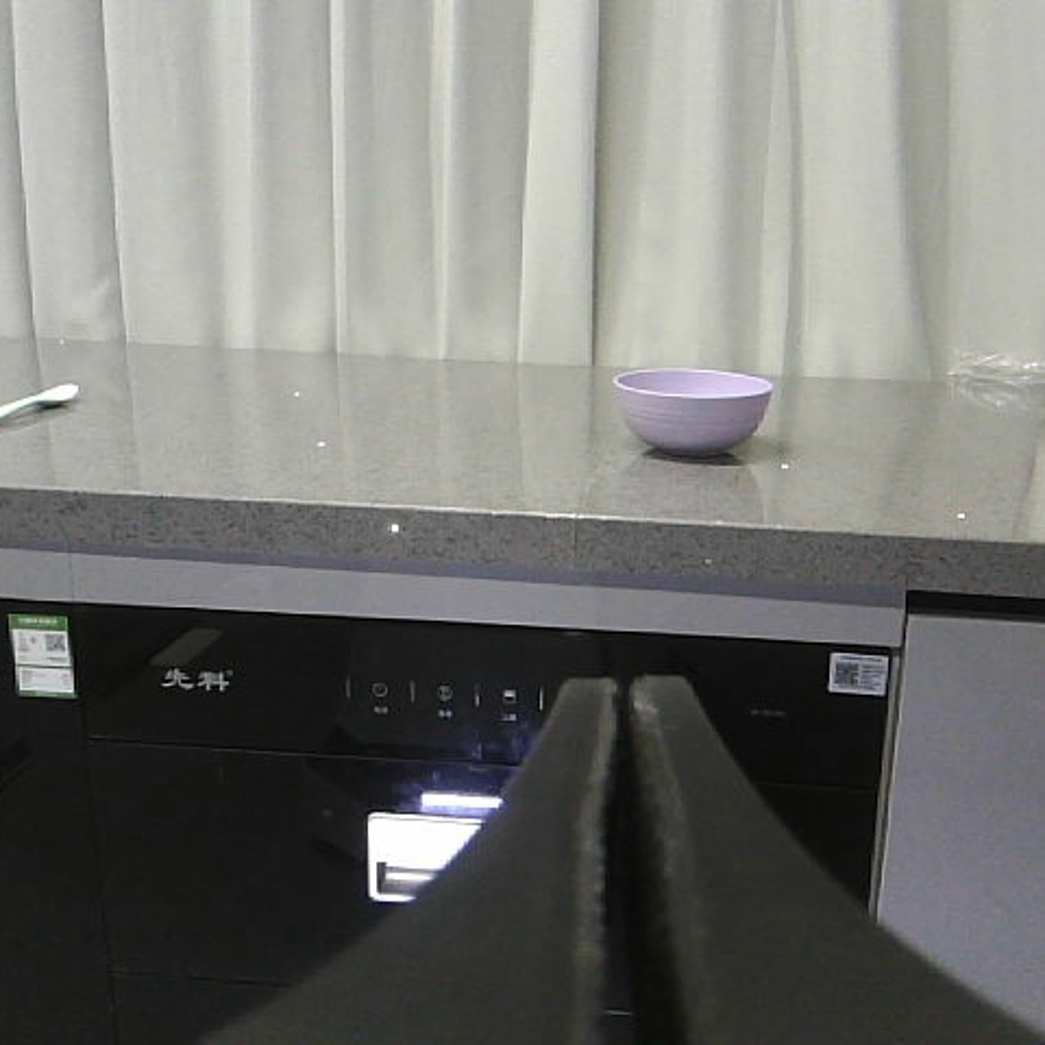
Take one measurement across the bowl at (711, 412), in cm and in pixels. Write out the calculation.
Physical size ~ 11.4 cm
Edge pixels: (623, 412), (765, 412)
Size in the image = 765 - 623 = 142 px
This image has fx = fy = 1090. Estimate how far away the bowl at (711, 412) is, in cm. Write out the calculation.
Depth = focal length * physical size / size in the image = 1090 * 11.4 / 142 = 87.5 cm
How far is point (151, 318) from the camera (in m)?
1.382
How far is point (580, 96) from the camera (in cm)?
125.0
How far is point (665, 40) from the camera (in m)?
1.261
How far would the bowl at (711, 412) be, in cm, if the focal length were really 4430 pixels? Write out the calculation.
Depth = focal length * physical size / size in the image = 4430 * 11.4 / 142 = 355.6 cm
